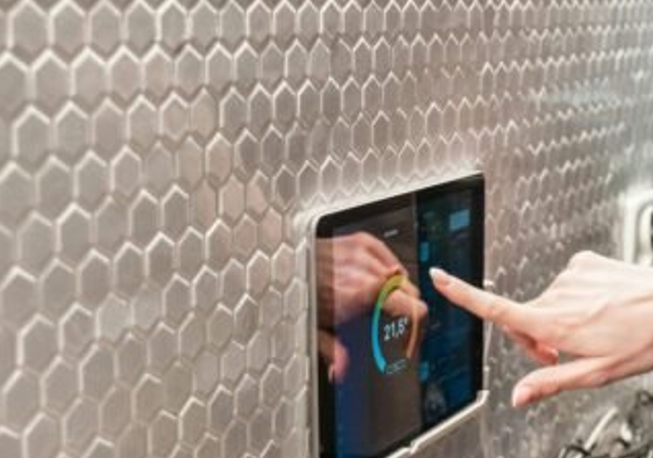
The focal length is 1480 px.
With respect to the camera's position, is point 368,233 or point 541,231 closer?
point 368,233

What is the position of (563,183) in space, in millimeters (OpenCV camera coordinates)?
(221, -43, 1374)

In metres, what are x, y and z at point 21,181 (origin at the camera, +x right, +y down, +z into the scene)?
(-0.14, -0.02, 0.70)

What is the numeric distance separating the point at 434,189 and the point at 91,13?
41cm

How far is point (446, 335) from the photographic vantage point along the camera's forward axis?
44.3 inches

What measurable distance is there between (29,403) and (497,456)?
0.65 meters

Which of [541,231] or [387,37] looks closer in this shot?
[387,37]

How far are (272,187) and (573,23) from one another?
56 cm

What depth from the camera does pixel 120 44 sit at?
751mm

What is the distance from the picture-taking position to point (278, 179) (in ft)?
2.97

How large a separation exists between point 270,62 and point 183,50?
95 mm

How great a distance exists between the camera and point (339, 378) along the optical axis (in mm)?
971

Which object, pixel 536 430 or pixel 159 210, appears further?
pixel 536 430

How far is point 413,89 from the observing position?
3.49 ft

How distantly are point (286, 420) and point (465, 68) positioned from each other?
35 cm

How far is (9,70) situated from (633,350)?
405mm

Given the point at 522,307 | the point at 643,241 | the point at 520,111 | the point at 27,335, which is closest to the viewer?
the point at 27,335

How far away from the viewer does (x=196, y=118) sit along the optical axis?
820 millimetres

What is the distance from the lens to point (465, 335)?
1.16 m

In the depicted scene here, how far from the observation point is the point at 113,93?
75 centimetres

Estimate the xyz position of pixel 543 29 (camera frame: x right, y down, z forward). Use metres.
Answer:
(0.19, -0.17, 1.29)

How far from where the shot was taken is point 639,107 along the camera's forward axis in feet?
5.27

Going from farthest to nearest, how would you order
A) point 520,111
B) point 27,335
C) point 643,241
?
1. point 643,241
2. point 520,111
3. point 27,335
